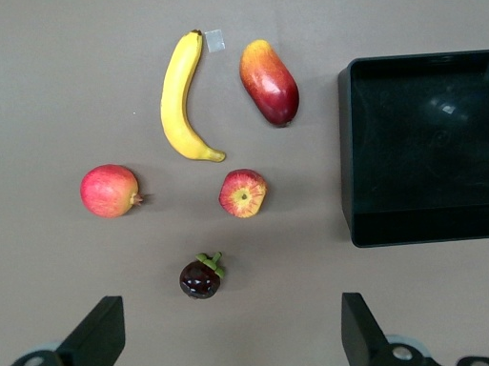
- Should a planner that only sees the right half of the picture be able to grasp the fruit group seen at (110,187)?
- No.
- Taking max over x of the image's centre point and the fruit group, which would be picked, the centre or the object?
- The centre.
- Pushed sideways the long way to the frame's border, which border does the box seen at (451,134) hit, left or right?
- Left.
